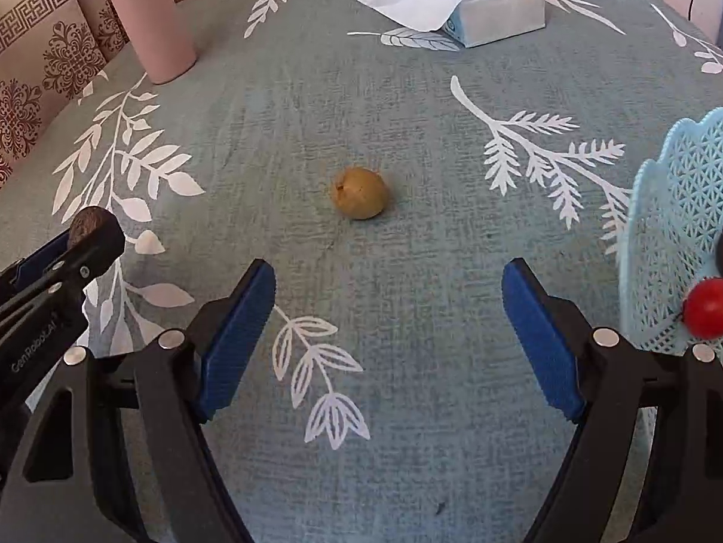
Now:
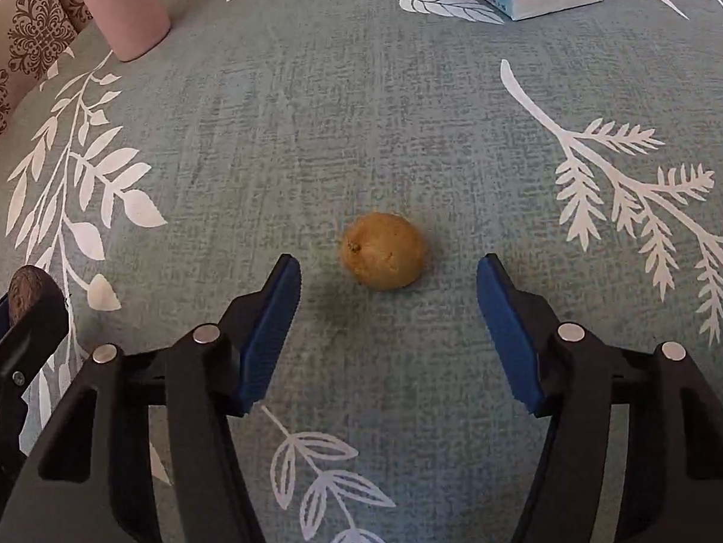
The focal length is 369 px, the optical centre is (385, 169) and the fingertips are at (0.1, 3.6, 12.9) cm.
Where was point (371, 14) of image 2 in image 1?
[359, 47]
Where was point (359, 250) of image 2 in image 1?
[342, 188]
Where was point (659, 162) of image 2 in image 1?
[572, 139]
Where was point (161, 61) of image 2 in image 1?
[191, 84]
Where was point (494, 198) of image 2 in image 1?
[438, 164]
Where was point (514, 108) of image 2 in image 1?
[458, 108]
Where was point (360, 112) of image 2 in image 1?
[348, 114]
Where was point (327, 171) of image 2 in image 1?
[324, 152]
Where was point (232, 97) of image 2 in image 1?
[254, 108]
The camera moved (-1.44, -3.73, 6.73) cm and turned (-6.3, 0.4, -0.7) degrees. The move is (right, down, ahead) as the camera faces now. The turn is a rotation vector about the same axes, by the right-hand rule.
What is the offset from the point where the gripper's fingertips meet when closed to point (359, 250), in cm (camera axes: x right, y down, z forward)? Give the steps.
Same point in image 1: (342, 188)
Lens distortion: small
Corrected for the turn = (342, 188) rotated by (6.3, -0.4, 0.7) degrees = (339, 147)
Parallax in y = 147 - 250 = -103 px
Pixels from centre = 147 - 169 = -22 px
Depth = (focal length * move down - pixels from centre * move ahead) / parallax = (369 * (-3.73) - (-22) * 6.73) / (-103) = (-1376.37 - (-148.06)) / (-103) = -1228.31 / (-103) = 11.9 cm
Right of the camera = (x - centre x) * depth / focal length = (359 - 385) * 11.9 / 369 = -0.8 cm
Down from the camera = (y - centre y) * depth / focal length = (250 - 169) * 11.9 / 369 = 2.6 cm
From the fingertips = (right, down, depth) - fingertips = (-0.8, 2.6, 11.9) - (0.1, 3.6, 12.9) = (-0.9, -1.0, -1.0) cm
Would the fingertips close on that exact spot? maybe
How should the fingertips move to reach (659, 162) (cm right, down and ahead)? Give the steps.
Same point in image 1: (572, 139)
Lens distortion: too large to triangulate
Depth by eye ≈ 14.0 cm
Right of the camera ≈ 13.1 cm
Down from the camera ≈ -0.3 cm
From the fingertips = (right, down, depth) - fingertips = (13.1, -0.3, 14.0) - (0.1, 3.6, 12.9) = (13.0, -3.9, 1.1) cm
Would the fingertips close on that exact spot? no
